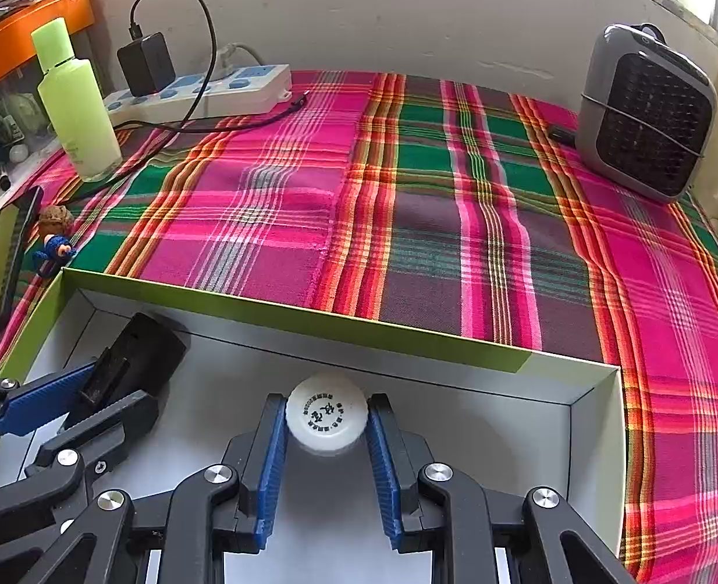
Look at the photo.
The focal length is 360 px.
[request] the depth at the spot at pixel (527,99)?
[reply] About 31.9 cm.
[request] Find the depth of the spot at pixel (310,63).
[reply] About 40.4 cm.
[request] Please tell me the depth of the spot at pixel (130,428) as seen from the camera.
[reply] About 10.3 cm.
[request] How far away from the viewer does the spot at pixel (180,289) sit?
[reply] About 11.9 cm.
